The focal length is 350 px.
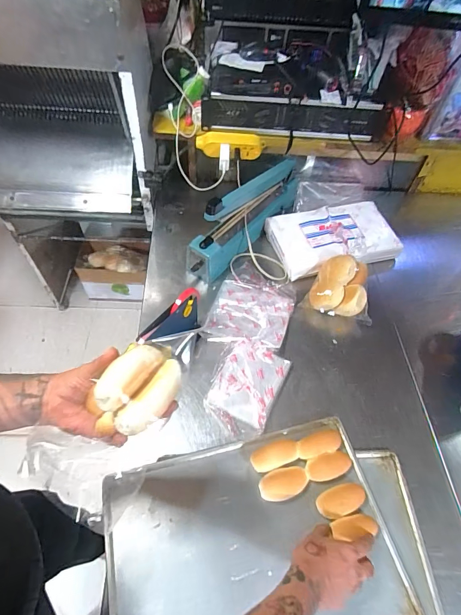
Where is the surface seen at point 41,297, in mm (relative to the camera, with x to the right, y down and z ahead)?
(-882, -44, 1643)

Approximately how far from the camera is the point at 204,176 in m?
1.087

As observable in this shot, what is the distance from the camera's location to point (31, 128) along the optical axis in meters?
1.043

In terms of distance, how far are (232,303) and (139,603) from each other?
55.8cm

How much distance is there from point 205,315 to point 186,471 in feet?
1.100

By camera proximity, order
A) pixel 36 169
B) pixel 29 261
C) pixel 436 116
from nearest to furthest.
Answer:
pixel 436 116 < pixel 36 169 < pixel 29 261

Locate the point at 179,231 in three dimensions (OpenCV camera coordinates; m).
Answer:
(-0.149, -0.221, 1.034)

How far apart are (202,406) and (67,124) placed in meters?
0.925

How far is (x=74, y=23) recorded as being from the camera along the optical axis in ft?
2.279

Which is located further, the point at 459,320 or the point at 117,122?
the point at 117,122

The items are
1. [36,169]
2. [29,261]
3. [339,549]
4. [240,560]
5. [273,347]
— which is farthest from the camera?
[29,261]

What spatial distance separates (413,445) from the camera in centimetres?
65.4

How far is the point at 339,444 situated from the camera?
646 mm

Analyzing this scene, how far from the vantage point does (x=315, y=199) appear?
1.015 meters

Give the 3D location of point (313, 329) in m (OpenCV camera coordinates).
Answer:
(0.194, 0.052, 0.828)

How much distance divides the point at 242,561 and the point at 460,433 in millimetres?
487

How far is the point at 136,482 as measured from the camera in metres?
0.602

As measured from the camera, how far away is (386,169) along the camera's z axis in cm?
102.6

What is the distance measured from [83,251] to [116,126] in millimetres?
713

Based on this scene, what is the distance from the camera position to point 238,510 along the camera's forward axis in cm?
59.0

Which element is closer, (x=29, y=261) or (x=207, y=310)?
(x=207, y=310)

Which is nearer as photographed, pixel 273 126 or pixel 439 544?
pixel 439 544

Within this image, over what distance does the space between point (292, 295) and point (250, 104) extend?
46.7 centimetres
